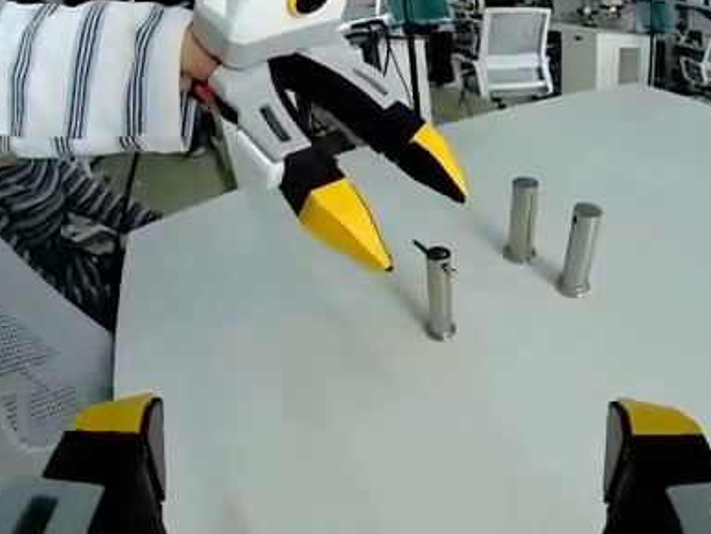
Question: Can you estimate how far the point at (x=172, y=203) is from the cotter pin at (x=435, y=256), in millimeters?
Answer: Approximately 2629 mm.

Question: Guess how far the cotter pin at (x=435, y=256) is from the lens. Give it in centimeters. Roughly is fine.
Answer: Maybe 20 cm.

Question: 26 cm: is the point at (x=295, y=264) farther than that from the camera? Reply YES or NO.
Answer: YES

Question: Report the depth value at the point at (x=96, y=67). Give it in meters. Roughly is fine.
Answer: Depth: 0.18 m.

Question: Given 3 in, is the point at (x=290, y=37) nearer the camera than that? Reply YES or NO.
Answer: NO

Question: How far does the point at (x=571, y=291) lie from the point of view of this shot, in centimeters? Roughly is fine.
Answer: Around 24 cm.

